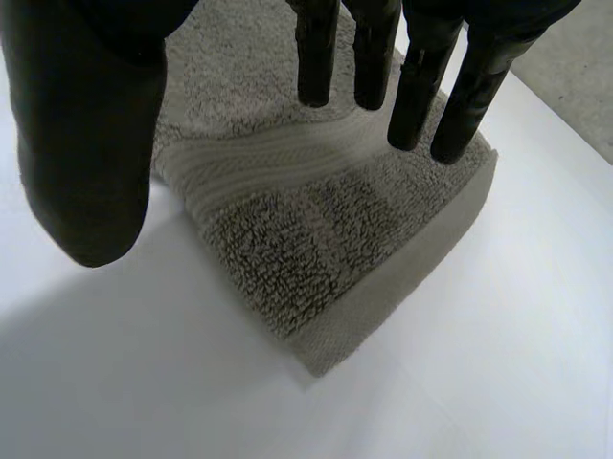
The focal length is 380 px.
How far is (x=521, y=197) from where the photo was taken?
13.14 inches

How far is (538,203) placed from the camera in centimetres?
34.2

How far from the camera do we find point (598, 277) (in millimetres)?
315

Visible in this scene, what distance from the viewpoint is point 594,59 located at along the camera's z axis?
0.495 meters

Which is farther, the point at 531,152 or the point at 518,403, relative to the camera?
the point at 531,152

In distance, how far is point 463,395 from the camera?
19.5cm

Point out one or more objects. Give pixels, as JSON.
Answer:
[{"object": "woven band", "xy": [250, 168]}]

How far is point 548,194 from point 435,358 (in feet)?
0.840

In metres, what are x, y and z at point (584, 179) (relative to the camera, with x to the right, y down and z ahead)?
(0.334, -0.056, 0.443)

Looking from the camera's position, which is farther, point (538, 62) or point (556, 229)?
point (538, 62)

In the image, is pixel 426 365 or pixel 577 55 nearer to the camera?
pixel 426 365

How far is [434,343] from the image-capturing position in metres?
0.203

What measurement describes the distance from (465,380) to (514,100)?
0.416 m

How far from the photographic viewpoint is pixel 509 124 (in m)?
0.420

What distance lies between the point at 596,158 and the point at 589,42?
15.2 centimetres

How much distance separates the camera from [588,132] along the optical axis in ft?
1.748

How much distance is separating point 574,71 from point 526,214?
1.104 feet

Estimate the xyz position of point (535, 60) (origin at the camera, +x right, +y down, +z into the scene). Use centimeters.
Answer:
(33.2, -23.7, 53.2)
